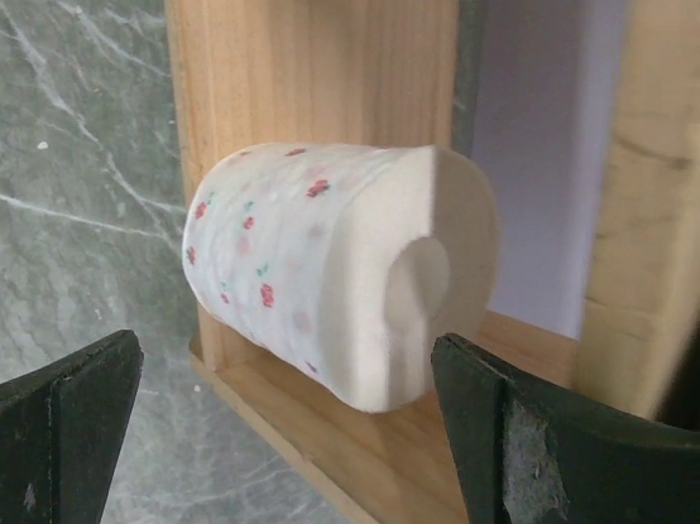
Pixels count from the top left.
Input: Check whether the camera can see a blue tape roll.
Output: no
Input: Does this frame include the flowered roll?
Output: yes
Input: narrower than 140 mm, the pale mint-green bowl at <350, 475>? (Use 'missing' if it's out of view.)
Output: missing
